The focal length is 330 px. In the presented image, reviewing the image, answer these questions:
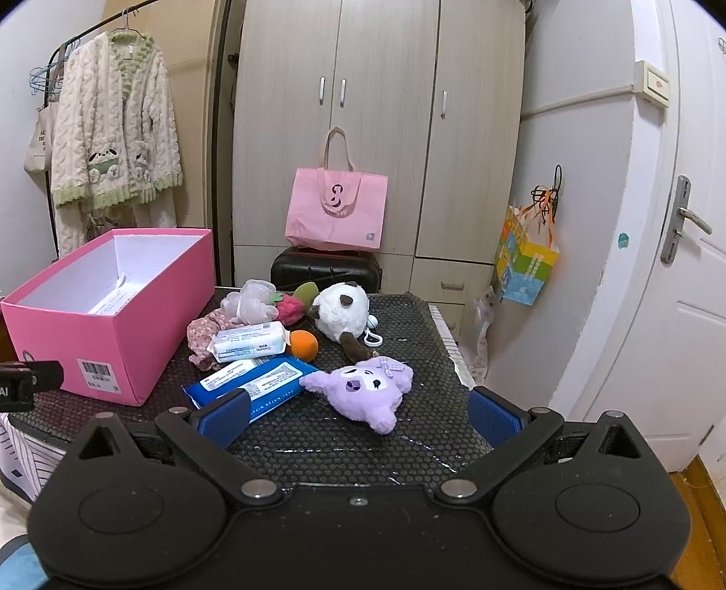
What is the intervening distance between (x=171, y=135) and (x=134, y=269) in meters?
0.844

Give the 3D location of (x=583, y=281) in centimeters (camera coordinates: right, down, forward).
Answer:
(55.2, -8.4, 69.2)

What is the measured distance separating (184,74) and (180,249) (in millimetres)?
1072

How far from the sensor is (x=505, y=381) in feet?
3.661

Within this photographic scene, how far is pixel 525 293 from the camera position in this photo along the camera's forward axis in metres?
0.894

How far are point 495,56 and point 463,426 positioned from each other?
4.181 ft

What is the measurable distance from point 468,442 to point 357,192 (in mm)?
931

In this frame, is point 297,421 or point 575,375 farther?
point 575,375

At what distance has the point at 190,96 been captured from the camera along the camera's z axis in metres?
1.017

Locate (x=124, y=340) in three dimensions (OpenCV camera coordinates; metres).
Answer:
(-0.218, 0.024, 0.259)

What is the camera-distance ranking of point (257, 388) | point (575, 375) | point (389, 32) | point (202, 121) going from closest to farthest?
point (257, 388)
point (575, 375)
point (389, 32)
point (202, 121)

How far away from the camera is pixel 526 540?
0.038m

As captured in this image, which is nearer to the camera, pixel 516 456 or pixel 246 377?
pixel 516 456

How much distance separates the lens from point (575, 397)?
0.765 m

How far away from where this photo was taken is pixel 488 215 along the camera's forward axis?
1.200 metres

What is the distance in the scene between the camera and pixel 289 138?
1.051 metres

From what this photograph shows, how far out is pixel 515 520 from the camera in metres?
0.043

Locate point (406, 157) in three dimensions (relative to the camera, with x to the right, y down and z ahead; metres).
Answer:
(0.170, -0.559, 1.094)

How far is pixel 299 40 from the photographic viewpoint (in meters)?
0.874

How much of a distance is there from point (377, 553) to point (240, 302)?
1.360 feet

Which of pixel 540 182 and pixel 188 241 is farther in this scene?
pixel 540 182

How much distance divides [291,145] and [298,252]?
0.388 metres

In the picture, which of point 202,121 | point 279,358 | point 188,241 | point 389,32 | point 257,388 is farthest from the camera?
point 202,121
